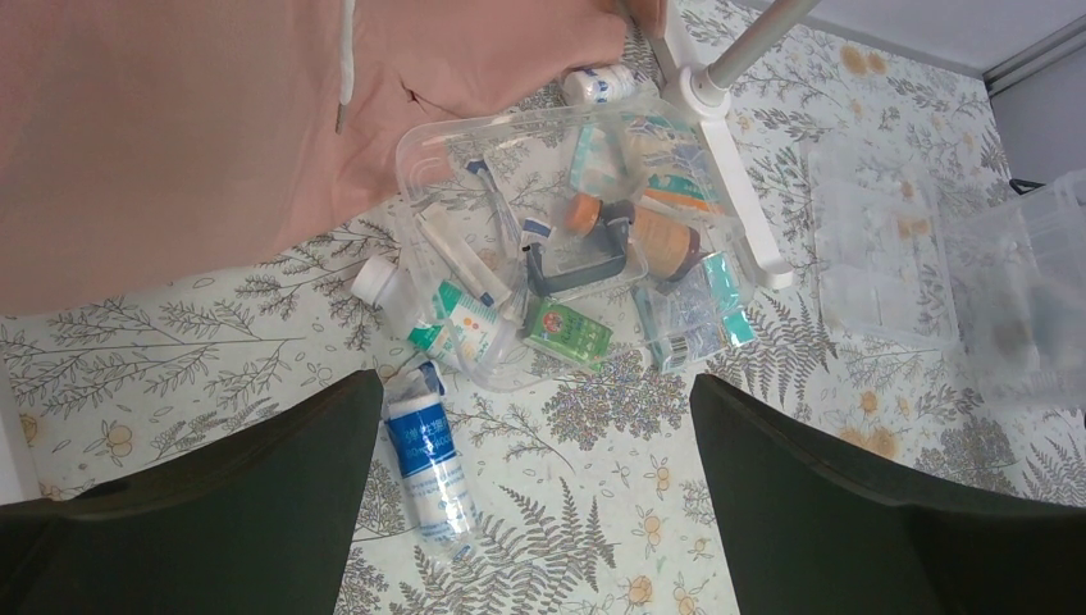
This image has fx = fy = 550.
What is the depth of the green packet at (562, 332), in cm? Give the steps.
Physical span ≈ 5.8 cm
Edges: (532, 319), (606, 353)
Apparent span = √((606 − 532)² + (353 − 319)²) = 81 px
Depth = focal length × physical span / apparent span = 550 × 5.8 / 81 = 39.4 cm
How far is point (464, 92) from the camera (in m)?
0.358
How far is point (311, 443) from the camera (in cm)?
10.5
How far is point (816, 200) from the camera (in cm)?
54.5
